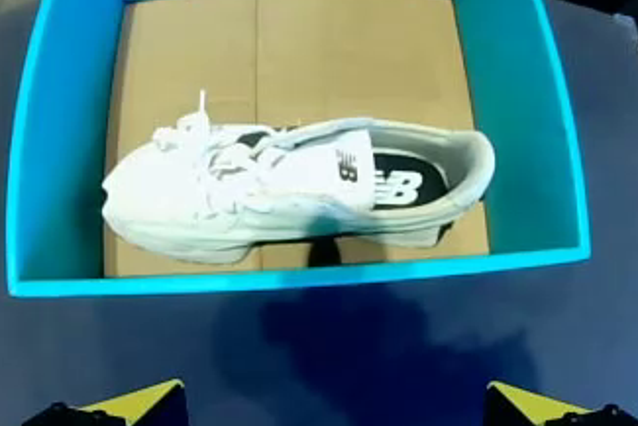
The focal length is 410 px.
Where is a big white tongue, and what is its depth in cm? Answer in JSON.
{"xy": [334, 167], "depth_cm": 25.6}
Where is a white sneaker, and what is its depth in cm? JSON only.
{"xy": [203, 193], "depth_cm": 26.0}
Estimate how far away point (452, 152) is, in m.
0.285
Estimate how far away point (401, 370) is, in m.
0.357
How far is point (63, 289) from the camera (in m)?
0.196
